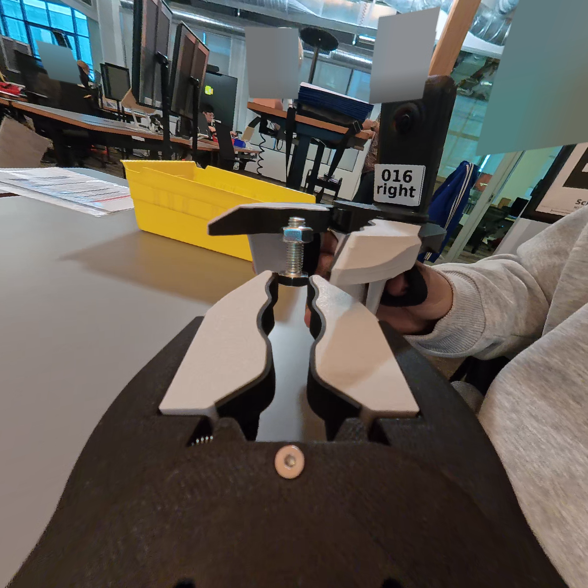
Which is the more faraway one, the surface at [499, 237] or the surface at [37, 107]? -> The surface at [499, 237].
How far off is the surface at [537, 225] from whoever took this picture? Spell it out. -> Seven feet.
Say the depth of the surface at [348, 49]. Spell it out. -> Fifteen feet.
